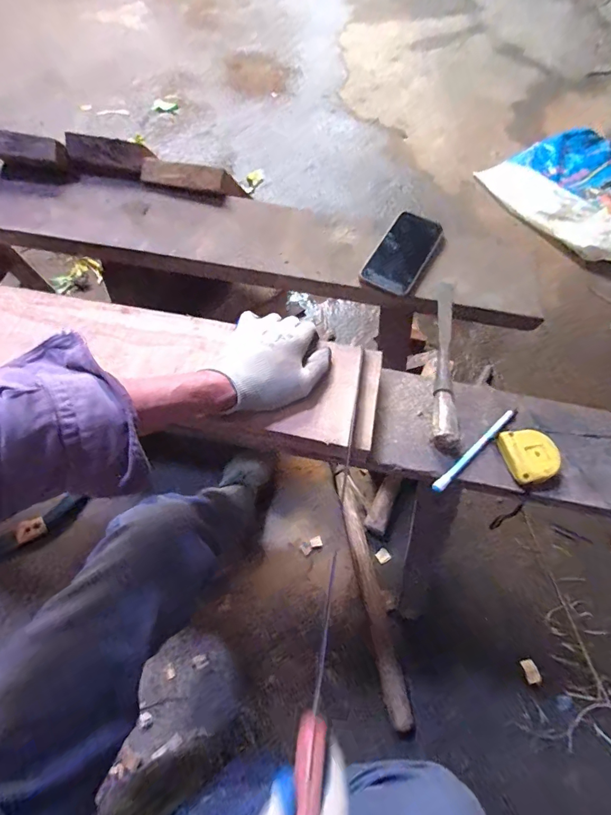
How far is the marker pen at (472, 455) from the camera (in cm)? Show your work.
Opposite edges: (434, 491), (515, 411)
Real span across the view ≈ 13.0 cm
Span in the image = sqrt((515 - 434)^2 + (491 - 411)^2) = 114 px
Focal length ≈ 420 px
Depth = focal length * real span / span in the image = 420 * 13.0 / 114 = 47.9 cm
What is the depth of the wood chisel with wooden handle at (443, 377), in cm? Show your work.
Opposite edges: (445, 283), (445, 453)
Real span across the view ≈ 21.6 cm
Span in the image = 453 - 283 = 170 px
Depth = focal length * real span / span in the image = 420 * 21.6 / 170 = 53.4 cm
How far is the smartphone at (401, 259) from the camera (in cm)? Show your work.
Opposite edges: (427, 218), (381, 291)
Real span across the view ≈ 12.8 cm
Span in the image = sqrt((427 - 381)^2 + (291 - 218)^2) = 86 px
Depth = focal length * real span / span in the image = 420 * 12.8 / 86 = 62.5 cm
